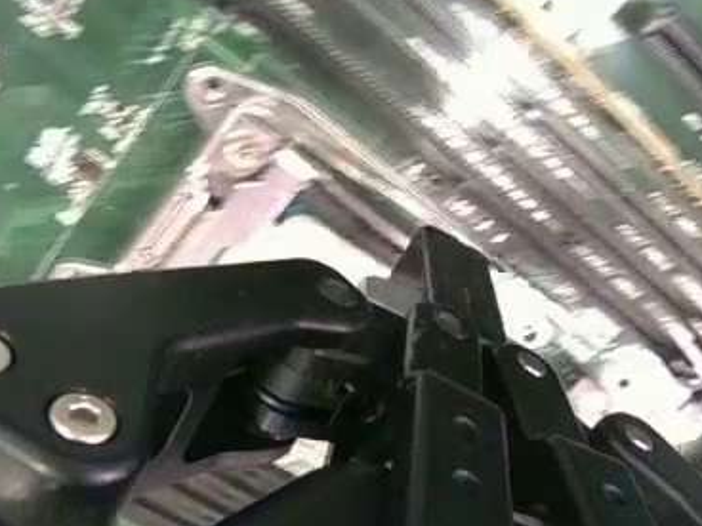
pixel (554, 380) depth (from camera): 12.2 centimetres
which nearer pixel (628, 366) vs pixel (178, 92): pixel (178, 92)
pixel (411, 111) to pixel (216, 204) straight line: 4.6 centimetres
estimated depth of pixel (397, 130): 16.4 centimetres
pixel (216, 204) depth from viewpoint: 16.7 centimetres
